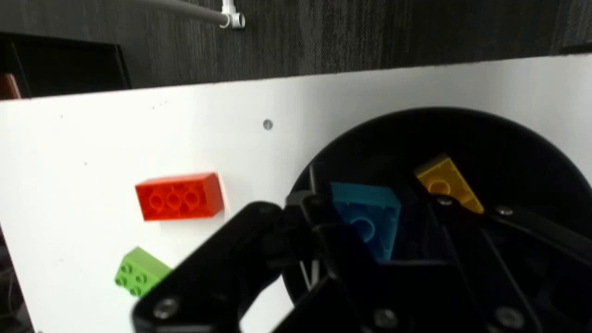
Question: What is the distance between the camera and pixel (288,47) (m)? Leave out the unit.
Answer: 1.140

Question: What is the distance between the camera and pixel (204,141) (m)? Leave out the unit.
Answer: 0.293

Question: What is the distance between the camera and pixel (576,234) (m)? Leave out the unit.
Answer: 0.107

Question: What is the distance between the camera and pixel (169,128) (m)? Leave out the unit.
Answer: 0.301

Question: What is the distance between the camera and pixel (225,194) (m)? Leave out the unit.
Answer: 0.298

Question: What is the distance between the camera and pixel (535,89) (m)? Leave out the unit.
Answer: 0.254

